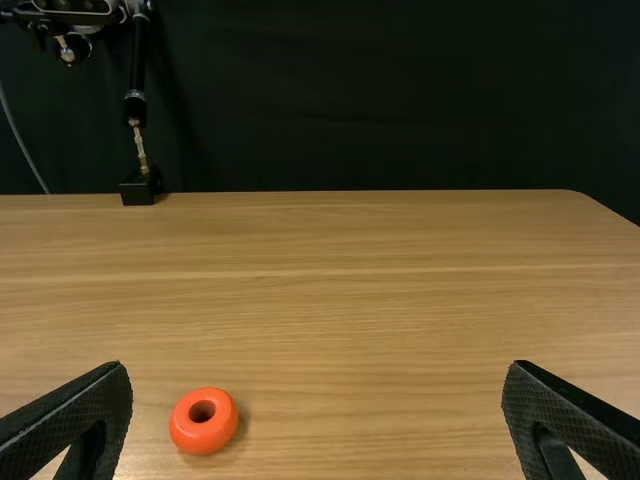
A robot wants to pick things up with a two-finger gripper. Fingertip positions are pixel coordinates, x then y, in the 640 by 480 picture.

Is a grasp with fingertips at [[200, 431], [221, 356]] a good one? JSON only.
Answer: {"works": false, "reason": "finger_hits_object"}

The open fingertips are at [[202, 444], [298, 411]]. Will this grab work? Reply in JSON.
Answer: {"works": false, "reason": "finger_hits_object"}

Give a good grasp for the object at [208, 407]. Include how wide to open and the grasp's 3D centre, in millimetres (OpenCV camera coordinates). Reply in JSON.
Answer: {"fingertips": [[155, 445], [254, 411]], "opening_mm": 65, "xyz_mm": [-71, 124, 256]}

